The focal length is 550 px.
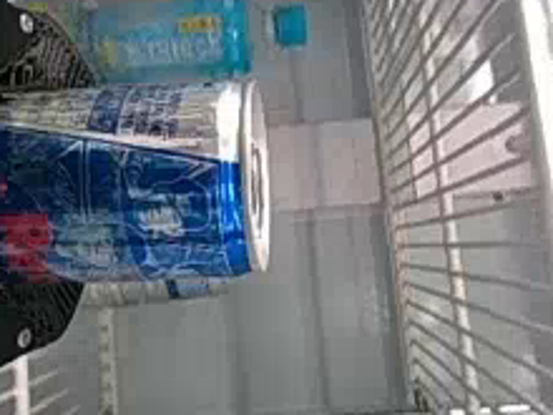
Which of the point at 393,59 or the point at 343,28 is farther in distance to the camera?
the point at 343,28

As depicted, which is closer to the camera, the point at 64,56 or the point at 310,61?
the point at 64,56

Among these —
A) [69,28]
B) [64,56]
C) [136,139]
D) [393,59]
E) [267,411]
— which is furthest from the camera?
[267,411]

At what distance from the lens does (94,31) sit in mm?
385

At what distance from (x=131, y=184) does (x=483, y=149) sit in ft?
1.49

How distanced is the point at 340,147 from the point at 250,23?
0.17 metres

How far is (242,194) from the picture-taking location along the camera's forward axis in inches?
4.86

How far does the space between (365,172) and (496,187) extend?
0.12 meters

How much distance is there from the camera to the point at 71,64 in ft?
0.57

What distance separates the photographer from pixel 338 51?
550 millimetres

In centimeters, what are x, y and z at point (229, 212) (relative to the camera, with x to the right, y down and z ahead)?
(-1.0, 0.1, 12.2)

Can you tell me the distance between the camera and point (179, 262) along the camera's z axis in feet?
0.40

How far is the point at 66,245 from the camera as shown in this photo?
0.13m

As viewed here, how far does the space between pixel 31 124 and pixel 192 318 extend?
0.42 meters

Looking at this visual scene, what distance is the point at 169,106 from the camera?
0.13 m

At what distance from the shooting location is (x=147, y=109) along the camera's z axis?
0.426ft

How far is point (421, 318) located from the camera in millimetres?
494

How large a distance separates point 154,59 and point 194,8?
0.05 metres

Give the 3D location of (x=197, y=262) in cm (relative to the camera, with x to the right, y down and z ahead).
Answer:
(-1.8, 1.2, 12.2)

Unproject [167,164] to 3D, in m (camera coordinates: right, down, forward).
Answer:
(-0.025, -0.010, 0.122)

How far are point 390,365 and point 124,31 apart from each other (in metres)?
0.38

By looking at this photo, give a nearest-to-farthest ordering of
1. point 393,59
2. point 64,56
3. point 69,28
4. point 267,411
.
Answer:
point 64,56, point 69,28, point 393,59, point 267,411

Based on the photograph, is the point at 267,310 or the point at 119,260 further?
the point at 267,310
